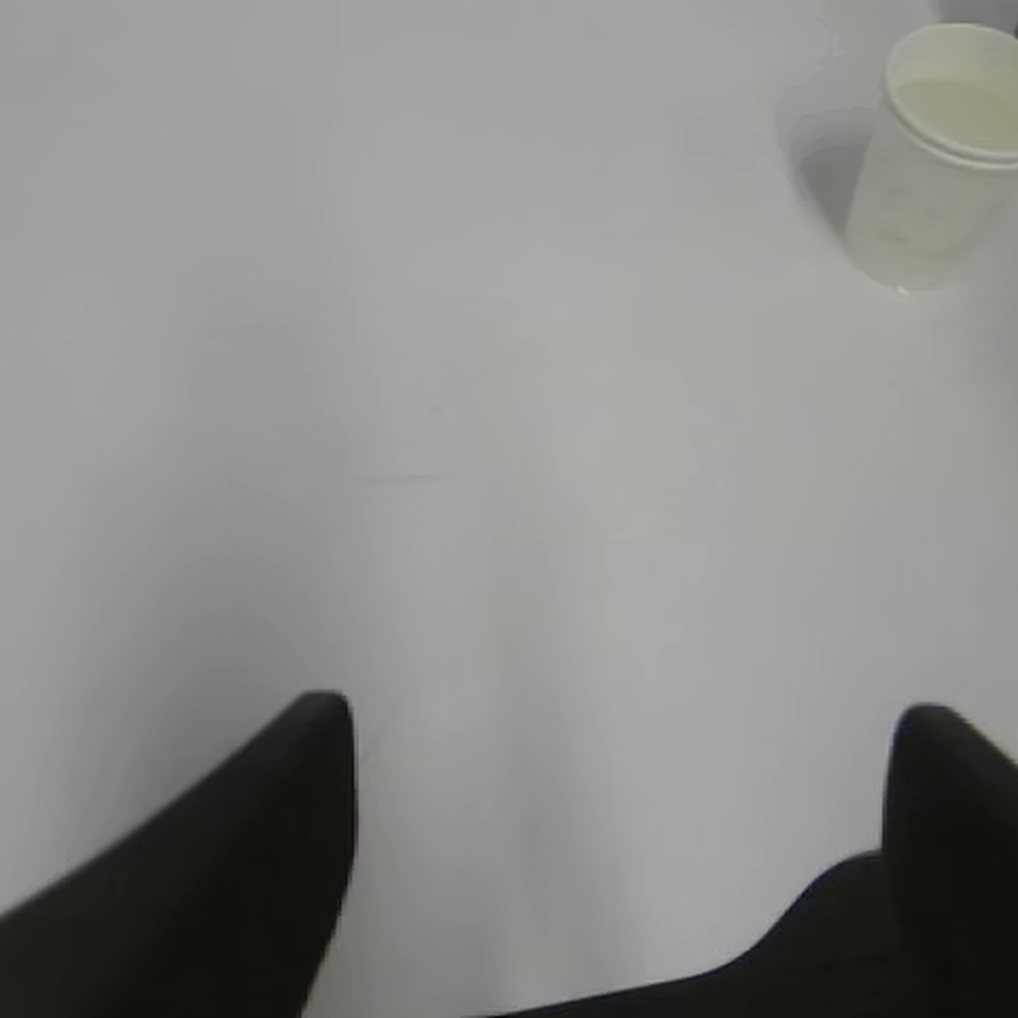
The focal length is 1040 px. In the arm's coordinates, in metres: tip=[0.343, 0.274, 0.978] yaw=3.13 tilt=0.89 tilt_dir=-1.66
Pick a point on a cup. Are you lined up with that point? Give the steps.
Cup: pixel (951, 155)
Where the gripper would land if lowered vertically: (549, 944)
Error right in the picture ≈ 0.129 m
Error up in the picture ≈ 0.253 m
Picture right, in the arm's axes = (cos(yaw), sin(yaw)) = (cos(3.13), sin(3.13)) = (-1.000, 0.012)
Picture up, in the arm's axes = (-sin(yaw), cos(yaw)) = (-0.012, -1.000)
Move = error right · picture right + error up · picture up = 0.129 · (-1.000, 0.012) + 0.253 · (-0.012, -1.000) = (-0.132, -0.251) m
Target = tip + move = (0.343, 0.274) + (-0.132, -0.251) = (0.211, 0.023) m
Length of the move = √((-0.132)² + (-0.251)²) = 0.284 m
Lined up (within 0.02 m)? 0.284 ≥ 0.02, so no
